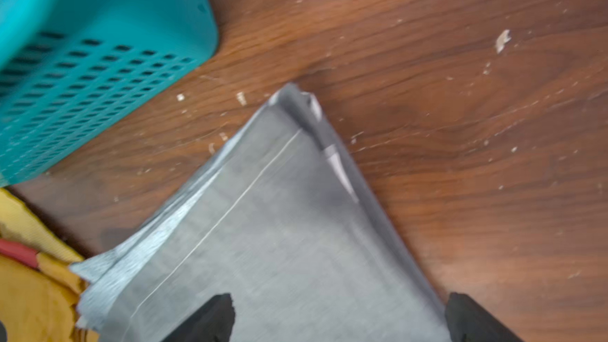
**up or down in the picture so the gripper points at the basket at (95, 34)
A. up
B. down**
A.

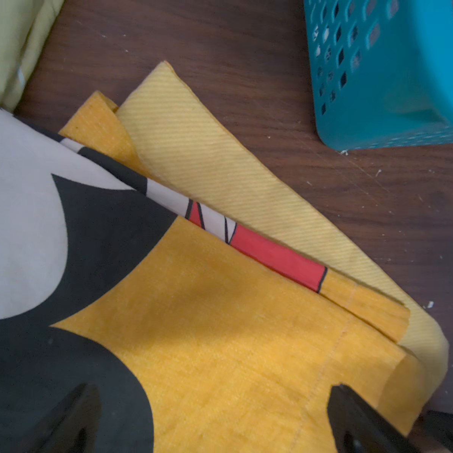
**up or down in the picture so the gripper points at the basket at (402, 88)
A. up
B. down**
A.

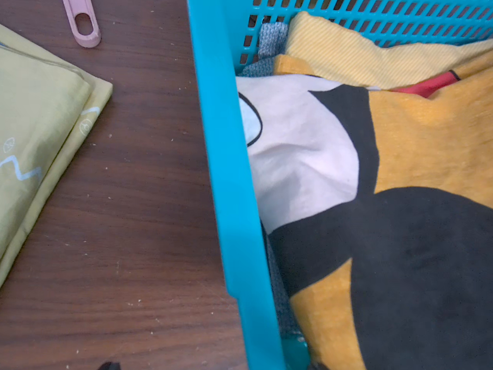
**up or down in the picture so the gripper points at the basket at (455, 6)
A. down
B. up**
B.

